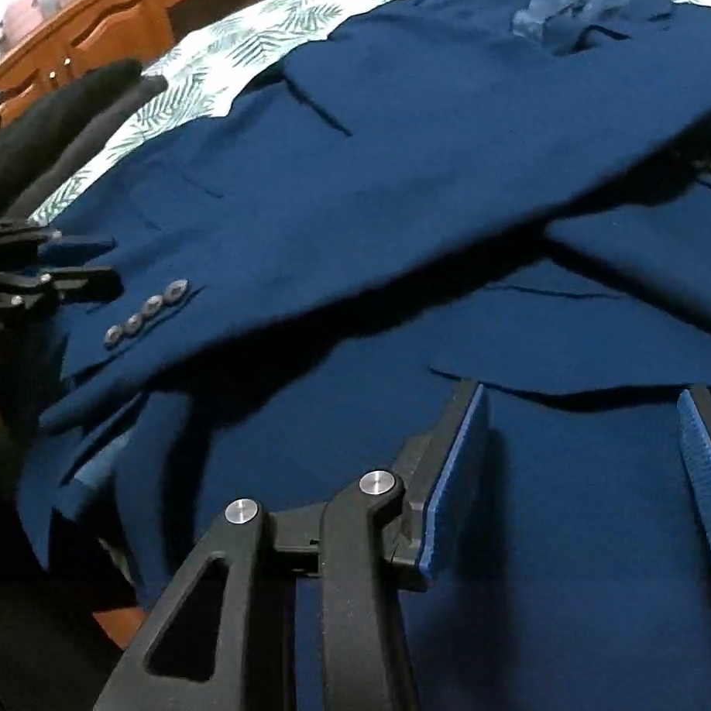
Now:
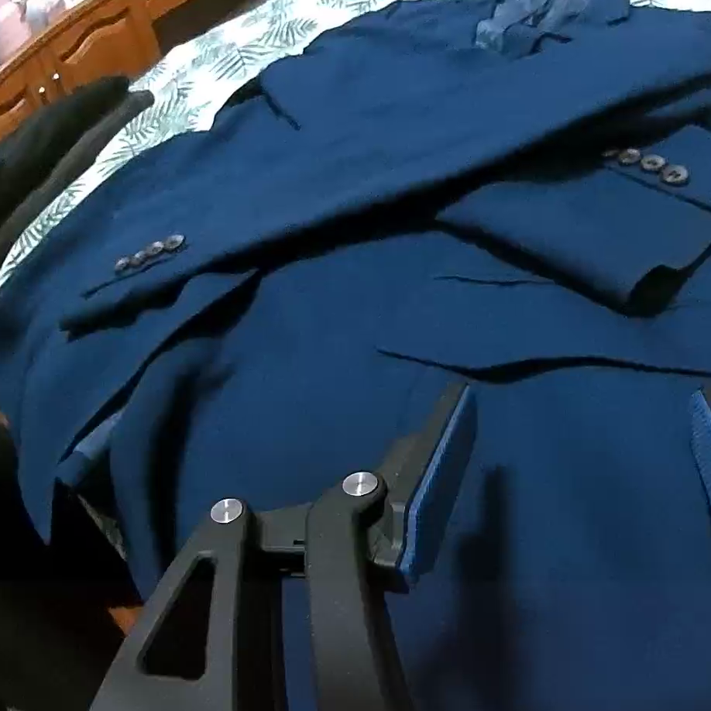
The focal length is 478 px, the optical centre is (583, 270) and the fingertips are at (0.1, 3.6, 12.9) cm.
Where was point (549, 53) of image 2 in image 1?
[598, 49]
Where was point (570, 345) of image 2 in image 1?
[663, 369]
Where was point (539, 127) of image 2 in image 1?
[598, 127]
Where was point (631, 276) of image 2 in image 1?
out of view
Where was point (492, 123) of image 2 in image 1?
[546, 119]
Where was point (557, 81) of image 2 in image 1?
[611, 79]
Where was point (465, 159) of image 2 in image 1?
[522, 158]
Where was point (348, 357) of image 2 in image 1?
[398, 376]
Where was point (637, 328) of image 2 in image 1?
out of view
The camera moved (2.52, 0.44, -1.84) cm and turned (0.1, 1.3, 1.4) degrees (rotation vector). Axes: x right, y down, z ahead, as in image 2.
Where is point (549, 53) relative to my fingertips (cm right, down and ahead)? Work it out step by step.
In image 1: (598, 49)
Lens distortion: too large to triangulate
Estimated depth ≈ 31.7 cm
Right of the camera ≈ -2.4 cm
Down from the camera ≈ -15.6 cm
From the fingertips = (right, down, depth) − fingertips = (-2.4, -15.6, 31.7) − (0.1, 3.6, 12.9) = (-2.5, -19.2, 18.8) cm
Would closing now pinch that exact spot? no
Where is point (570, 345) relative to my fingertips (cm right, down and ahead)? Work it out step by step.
In image 1: (663, 369)
Lens distortion: small
Without the rotation = (663, 369) rotated by (-0.1, -1.3, -1.4) degrees = (654, 368)
Shift in x = 654 − 570 = 84 px
Pixels from centre = 654 − 583 = 71 px
Depth = (focal length × move right − pixels from centre × move ahead) ÷ shift = (478 × 2.52 − 71 × (-1.84)) ÷ 84 = (1204.56 − (-130.64)) ÷ 84 = 1335.2 ÷ 84 = 15.9 cm
Right of the camera = (x − centre x) × depth ÷ focal length = (570 − 583) × 15.9 ÷ 478 = -0.4 cm
Down from the camera = (y − centre y) × depth ÷ focal length = (345 − 270) × 15.9 ÷ 478 = 2.5 cm
From the fingertips = (right, down, depth) − fingertips = (-0.4, 2.5, 15.9) − (0.1, 3.6, 12.9) = (-0.5, -1.1, 3.0) cm
Would closing now pinch that exact spot? no
